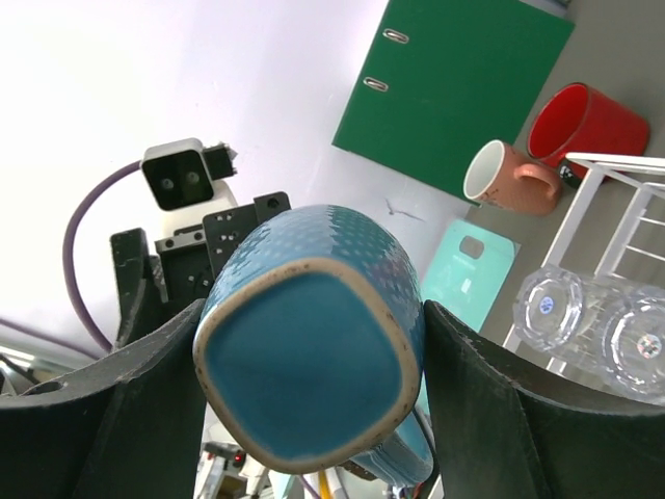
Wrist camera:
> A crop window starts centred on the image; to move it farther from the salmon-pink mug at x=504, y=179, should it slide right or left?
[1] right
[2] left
[2] left
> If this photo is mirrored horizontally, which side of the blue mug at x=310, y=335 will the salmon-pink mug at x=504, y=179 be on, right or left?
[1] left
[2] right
[1] left
